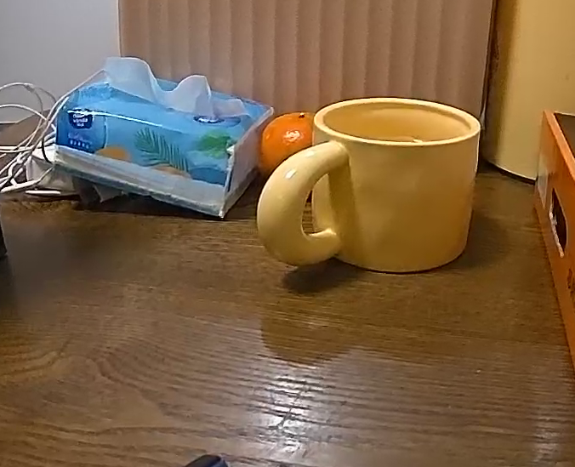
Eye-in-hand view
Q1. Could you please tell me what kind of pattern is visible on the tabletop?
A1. Wood grain

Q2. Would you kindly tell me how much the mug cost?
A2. I'm afraid I can't tell the mug's price from a photo.

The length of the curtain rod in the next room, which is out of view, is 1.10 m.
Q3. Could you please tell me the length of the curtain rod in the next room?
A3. The curtain rod in the next room is 1.10 m long.

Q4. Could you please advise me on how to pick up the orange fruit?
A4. Please grip it gently around its sides so that it doesn't get bruised or squashed.

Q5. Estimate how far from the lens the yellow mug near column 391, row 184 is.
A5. 329 millimeters.

